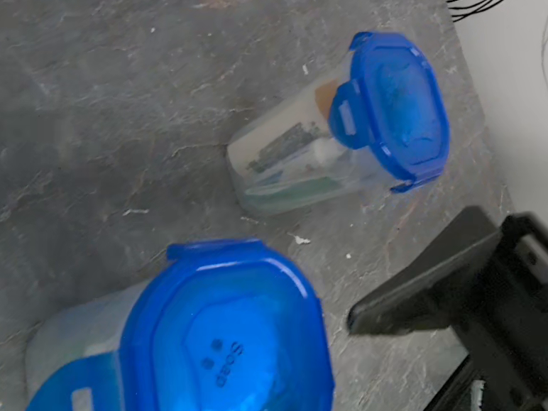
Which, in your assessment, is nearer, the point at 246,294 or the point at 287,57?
the point at 246,294

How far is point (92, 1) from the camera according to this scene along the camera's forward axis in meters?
0.324

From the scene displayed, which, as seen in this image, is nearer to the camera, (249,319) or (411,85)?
(249,319)

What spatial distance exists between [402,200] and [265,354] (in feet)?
1.137

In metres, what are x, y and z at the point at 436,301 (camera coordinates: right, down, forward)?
(0.077, 0.042, 0.215)

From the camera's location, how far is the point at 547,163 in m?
0.648

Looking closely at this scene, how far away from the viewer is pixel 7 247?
270mm

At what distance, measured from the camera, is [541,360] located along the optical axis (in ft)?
0.656

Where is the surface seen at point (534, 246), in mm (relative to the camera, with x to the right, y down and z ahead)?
(123, 18, 209)

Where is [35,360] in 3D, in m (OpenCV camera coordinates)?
(-0.112, 0.070, 0.252)

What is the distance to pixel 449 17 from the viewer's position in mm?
638

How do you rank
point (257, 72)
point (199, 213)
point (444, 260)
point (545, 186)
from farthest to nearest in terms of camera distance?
point (545, 186) > point (257, 72) > point (199, 213) > point (444, 260)

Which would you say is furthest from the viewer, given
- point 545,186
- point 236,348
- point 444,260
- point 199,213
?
point 545,186

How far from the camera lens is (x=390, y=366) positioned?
425mm

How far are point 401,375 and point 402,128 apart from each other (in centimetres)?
25.7

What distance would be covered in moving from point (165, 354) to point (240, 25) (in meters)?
0.305

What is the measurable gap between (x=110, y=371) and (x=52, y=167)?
175mm

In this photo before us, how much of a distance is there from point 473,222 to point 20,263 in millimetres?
231

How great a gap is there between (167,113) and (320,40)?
0.189 metres

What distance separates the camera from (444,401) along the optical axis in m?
0.457

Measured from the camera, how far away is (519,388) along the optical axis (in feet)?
0.676

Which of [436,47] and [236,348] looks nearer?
[236,348]

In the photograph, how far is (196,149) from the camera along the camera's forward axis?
35.0 cm
